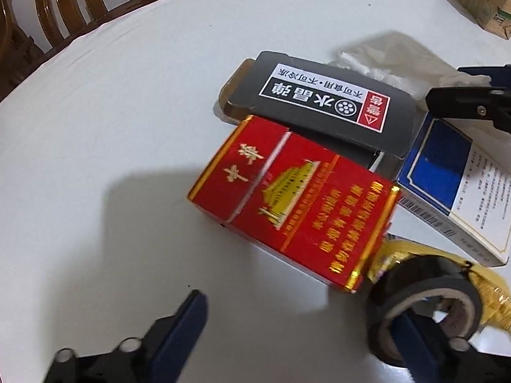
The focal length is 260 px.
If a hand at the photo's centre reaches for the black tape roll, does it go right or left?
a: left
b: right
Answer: b
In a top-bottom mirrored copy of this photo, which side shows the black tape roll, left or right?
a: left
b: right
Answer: b
